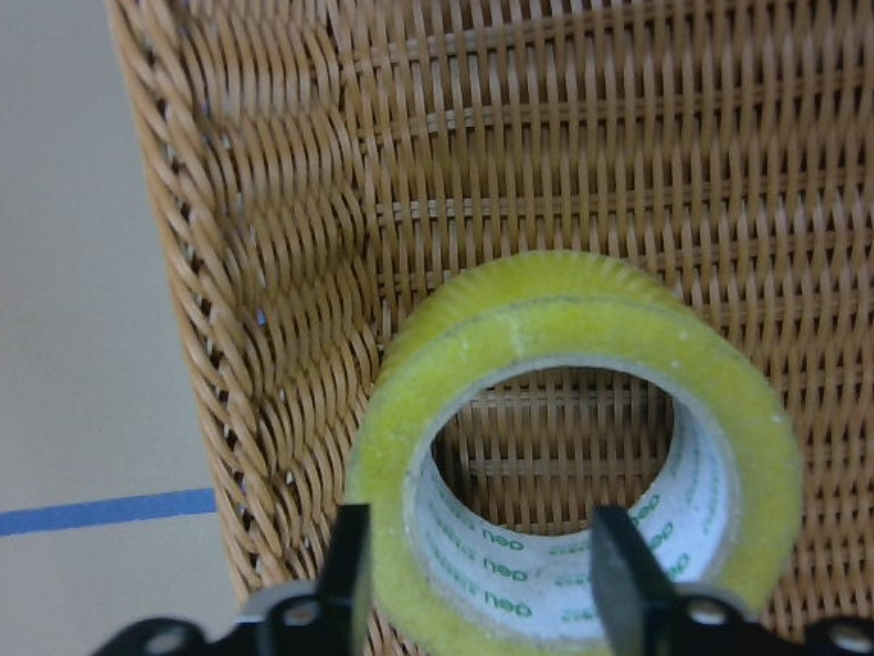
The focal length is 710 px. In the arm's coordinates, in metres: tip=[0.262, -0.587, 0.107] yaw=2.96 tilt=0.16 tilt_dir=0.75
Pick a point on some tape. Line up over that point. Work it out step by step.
Tape: at (470, 586)
Spot straight below the gripper: (484, 403)
Gap right in the picture ≈ -0.002 m
Gap up in the picture ≈ -0.042 m
Picture right, in the arm's axes = (cos(yaw), sin(yaw)) = (cos(2.96), sin(2.96)) = (-0.984, 0.181)
Picture up, in the arm's axes = (-sin(yaw), cos(yaw)) = (-0.181, -0.984)
Move = gap right × picture right + gap up × picture up = -0.002 × (-0.984, 0.181) + (-0.042) × (-0.181, -0.984) = (0.010, 0.041) m
Target = tip + move = (0.262, -0.587) + (0.010, 0.041) = (0.272, -0.546) m
Distance to move = √(0.010² + 0.041²) = 0.042 m
Already lined up (within 0.02 m)? 0.042 ≥ 0.02, so no
